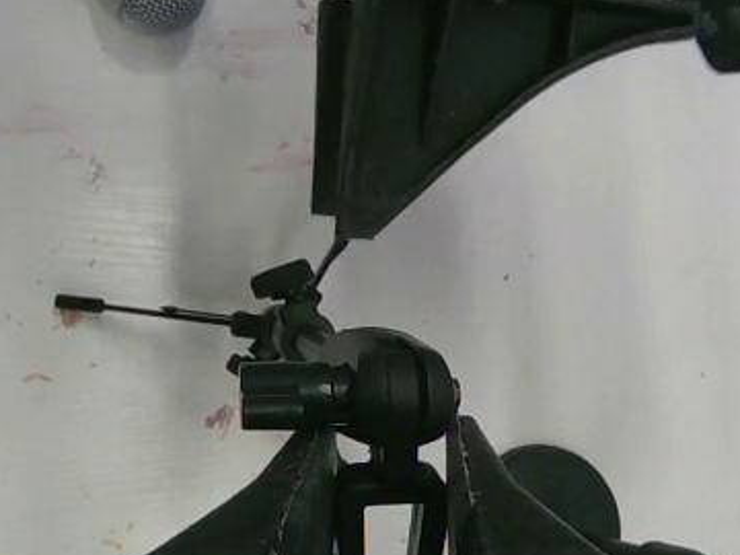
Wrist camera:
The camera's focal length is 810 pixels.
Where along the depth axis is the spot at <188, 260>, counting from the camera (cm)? ~44 cm
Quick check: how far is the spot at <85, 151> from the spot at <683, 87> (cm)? ~40 cm
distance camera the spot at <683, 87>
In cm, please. ~57 cm
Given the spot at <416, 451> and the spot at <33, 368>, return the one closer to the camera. the spot at <416, 451>
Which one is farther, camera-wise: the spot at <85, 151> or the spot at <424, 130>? the spot at <85, 151>
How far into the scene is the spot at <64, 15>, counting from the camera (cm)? ~43 cm
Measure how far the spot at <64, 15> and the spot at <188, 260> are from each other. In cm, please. ~14 cm
